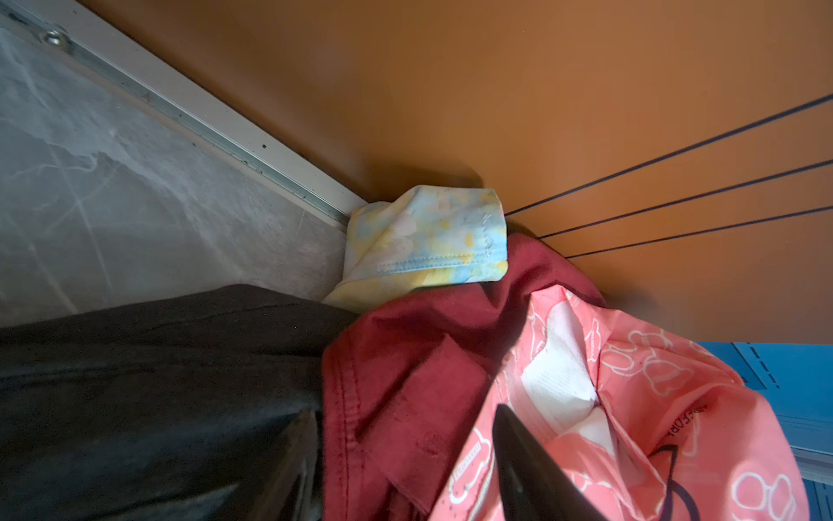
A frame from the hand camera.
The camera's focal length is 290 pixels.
> Which direction, right or left, would a robot push the dark red cloth at (406, 361) to get it to the dark grey garment at (157, 383)?
Left
> If the gripper travels 2 centimeters the way it's pointing, do its fingertips stop short of the point level with the dark red cloth at (406, 361)?
Yes
